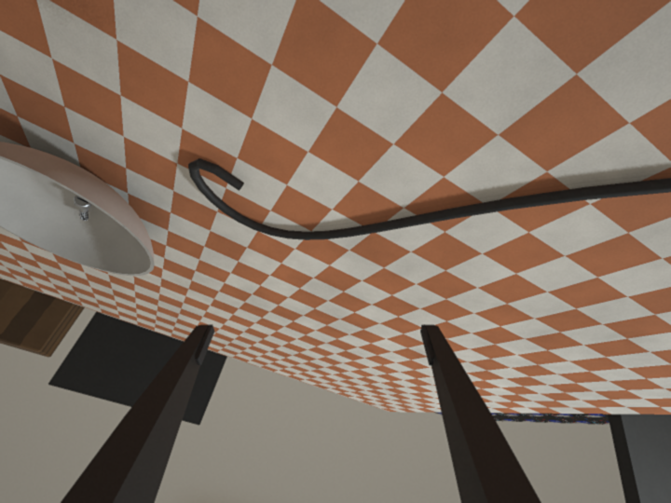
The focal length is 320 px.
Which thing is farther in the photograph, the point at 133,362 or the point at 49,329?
the point at 133,362

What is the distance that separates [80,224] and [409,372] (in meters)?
0.451

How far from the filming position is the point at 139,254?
0.974 feet

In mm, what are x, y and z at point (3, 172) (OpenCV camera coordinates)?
(-257, -61, 251)

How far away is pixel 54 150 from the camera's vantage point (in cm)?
23.0

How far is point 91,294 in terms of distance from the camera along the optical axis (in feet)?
1.760

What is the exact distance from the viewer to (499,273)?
0.233 meters

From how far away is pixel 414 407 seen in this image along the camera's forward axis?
72.0 centimetres

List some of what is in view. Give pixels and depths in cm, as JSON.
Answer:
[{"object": "bolt", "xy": [82, 207], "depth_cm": 25.9}, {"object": "bowl", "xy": [59, 218], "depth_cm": 29.4}]

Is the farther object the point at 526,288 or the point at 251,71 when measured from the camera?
the point at 526,288

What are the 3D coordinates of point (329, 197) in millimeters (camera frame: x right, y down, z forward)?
(-4, -34, 207)

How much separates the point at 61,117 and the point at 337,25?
187 mm

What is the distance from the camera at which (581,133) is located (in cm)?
13.7

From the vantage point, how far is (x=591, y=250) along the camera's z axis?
193 millimetres

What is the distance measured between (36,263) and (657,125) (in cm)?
64.5

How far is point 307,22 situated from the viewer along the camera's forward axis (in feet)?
0.412

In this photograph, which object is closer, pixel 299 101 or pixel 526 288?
pixel 299 101

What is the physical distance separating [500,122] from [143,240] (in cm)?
24.2
